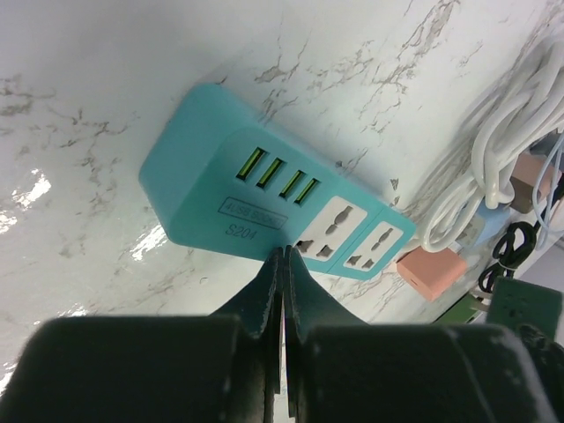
farthest of the point at x=25, y=252 and the point at x=504, y=189:
point at x=504, y=189
relative depth the point at x=450, y=85 wrt the point at x=195, y=233 (mm):
87
estimated 3D distance, the point at x=25, y=252 to the point at x=426, y=99 (mm):
205
nearest to cam (the point at x=426, y=99|the point at x=166, y=191):
point at x=166, y=191
line length the point at x=195, y=233 to the point at x=504, y=189 (mm):
236
depth of the point at x=501, y=55 (mm):
215
est. distance the point at x=166, y=191 to the point at x=450, y=85 (mm):
178
